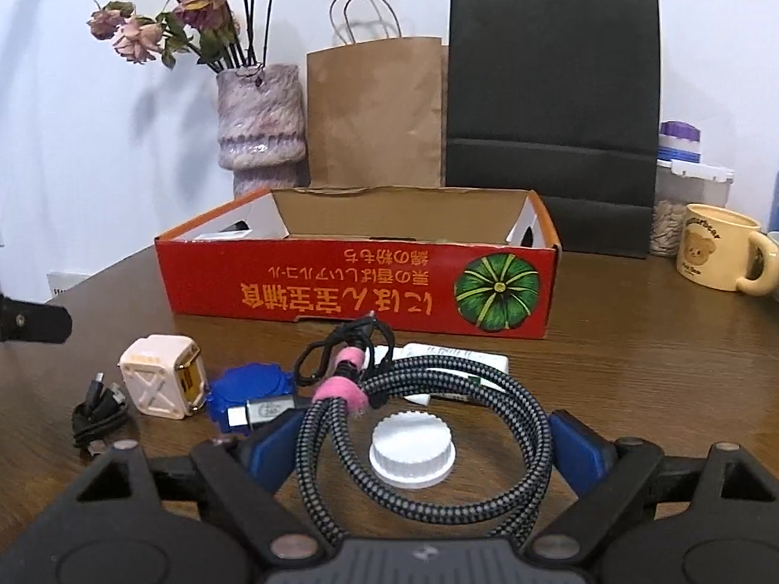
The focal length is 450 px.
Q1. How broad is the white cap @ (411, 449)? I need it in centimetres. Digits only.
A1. 4.0

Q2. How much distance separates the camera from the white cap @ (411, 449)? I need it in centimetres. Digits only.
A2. 19.8

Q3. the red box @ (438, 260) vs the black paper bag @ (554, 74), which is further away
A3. black paper bag

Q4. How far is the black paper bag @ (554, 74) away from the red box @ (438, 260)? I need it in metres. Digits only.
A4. 0.310

